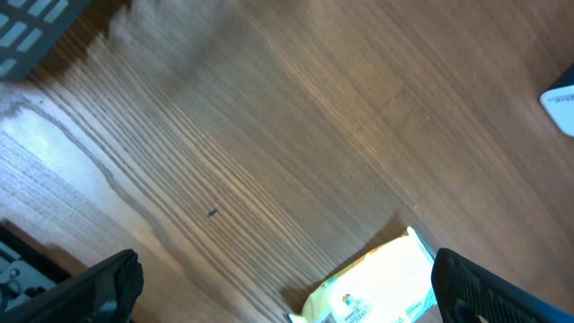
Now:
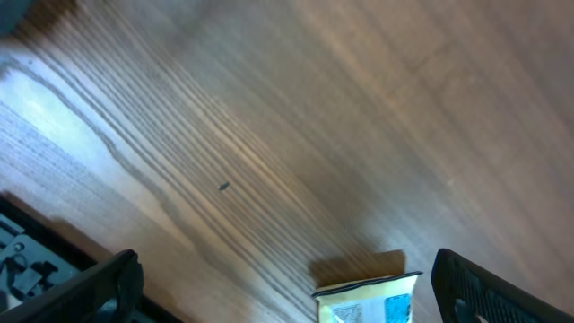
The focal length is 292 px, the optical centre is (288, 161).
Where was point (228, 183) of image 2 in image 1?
[216, 209]
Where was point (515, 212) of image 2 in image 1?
[474, 232]
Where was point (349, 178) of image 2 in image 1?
[325, 204]
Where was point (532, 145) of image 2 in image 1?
[482, 173]
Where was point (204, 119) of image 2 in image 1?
[196, 152]
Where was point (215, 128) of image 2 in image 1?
[205, 160]
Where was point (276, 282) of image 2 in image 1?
[260, 303]
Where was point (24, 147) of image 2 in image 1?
[27, 178]
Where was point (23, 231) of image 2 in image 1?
[20, 257]
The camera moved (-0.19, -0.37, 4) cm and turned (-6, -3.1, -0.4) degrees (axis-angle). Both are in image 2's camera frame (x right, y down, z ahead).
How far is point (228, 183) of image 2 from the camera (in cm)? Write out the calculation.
Match in image 1: (216, 209)
Lens distortion: small
Without the rotation = (216, 209) rotated by (6, 3.1, 0.4) degrees = (233, 177)
Parallax in y = 177 - 183 = -6 px, too small to triangulate
Depth by eye: about 32.6 cm
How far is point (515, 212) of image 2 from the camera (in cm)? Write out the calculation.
Match in image 1: (474, 232)
Lens distortion: small
Without the rotation = (474, 232) rotated by (6, 3.1, 0.4) degrees = (492, 204)
Parallax in x = 492 - 515 = -23 px
Pixels from centre = 492 - 288 = 204 px
Depth = (focal length * move right - pixels from centre * move ahead) / parallax = (292 * (-0.19) - 204 * 4) / (-23) = (-55.48 - 816) / (-23) = -871.48 / (-23) = 37.9 cm
